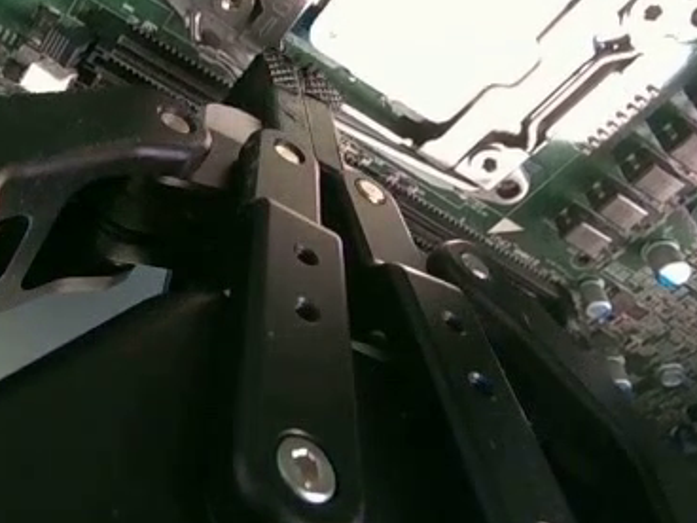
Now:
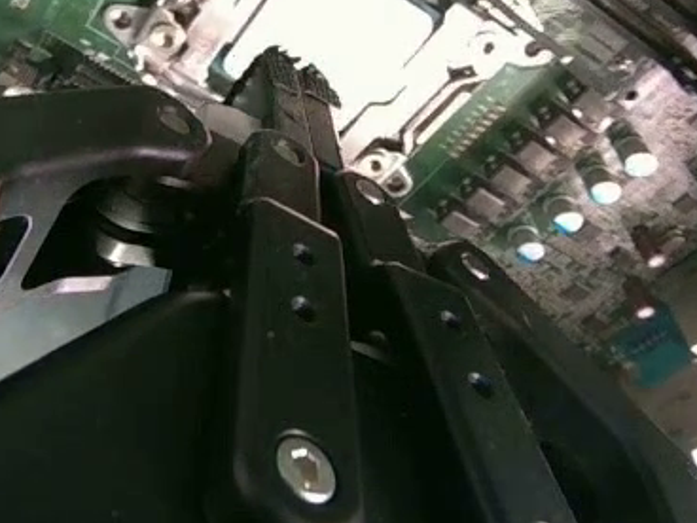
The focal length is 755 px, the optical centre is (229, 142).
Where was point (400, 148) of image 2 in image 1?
[522, 143]
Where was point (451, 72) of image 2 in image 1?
[597, 46]
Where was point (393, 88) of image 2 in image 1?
[522, 65]
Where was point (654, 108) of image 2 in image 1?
out of view
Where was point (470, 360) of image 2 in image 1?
on the gripper
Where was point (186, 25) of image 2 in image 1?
out of view
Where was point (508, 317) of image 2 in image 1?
on the gripper
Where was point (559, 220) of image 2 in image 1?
out of view
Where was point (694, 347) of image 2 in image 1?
out of view
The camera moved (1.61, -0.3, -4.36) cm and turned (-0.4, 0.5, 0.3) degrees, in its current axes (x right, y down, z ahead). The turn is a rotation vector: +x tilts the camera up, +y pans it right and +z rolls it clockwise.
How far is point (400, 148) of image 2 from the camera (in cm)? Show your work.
In image 1: (522, 143)
Lens distortion: small
Corrected for the turn = (522, 143) rotated by (0.4, -0.5, -0.3) degrees = (514, 136)
Parallax in x = 514 − 400 = 114 px
Pixels from centre = 514 − 229 = 285 px
Depth = (focal length × move right − pixels from centre × move ahead) ÷ parallax = (755 × 1.61 − 285 × (-4.36)) ÷ 114 = (1215.55 − (-1242.6)) ÷ 114 = 2458.15 ÷ 114 = 21.6 cm
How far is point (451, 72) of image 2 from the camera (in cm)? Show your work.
In image 1: (597, 46)
Lens distortion: small
Corrected for the turn = (597, 46) rotated by (0.4, -0.5, -0.3) degrees = (589, 39)
Parallax in x = 589 − 451 = 138 px
Pixels from centre = 589 − 229 = 360 px
Depth = (focal length × move right − pixels from centre × move ahead) ÷ parallax = (755 × 1.61 − 360 × (-4.36)) ÷ 138 = (1215.55 − (-1569.6)) ÷ 138 = 2785.15 ÷ 138 = 20.2 cm
